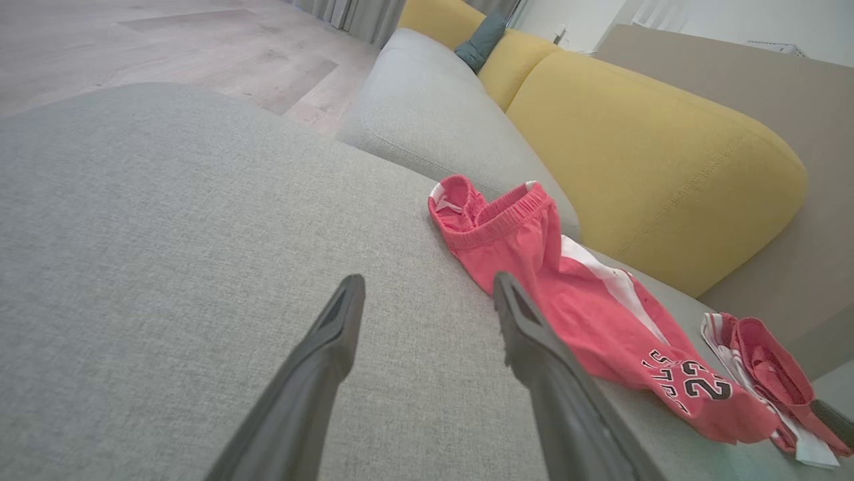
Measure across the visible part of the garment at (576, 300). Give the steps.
Real span ≈ 33.0 cm
Opposite edges: (449, 177), (721, 441)
Span in pixels = √((721 − 449)² + (441 − 177)²) = 379 px
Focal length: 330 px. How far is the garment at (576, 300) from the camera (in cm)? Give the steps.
Depth = focal length × real span / span in pixels = 330 × 33.0 / 379 = 28.7 cm
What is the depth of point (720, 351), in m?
0.402
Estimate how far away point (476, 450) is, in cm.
18.1
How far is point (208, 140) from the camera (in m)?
0.282
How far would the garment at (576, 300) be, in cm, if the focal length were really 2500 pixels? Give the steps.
Depth = focal length × real span / span in pixels = 2500 × 33.0 / 379 = 217.7 cm
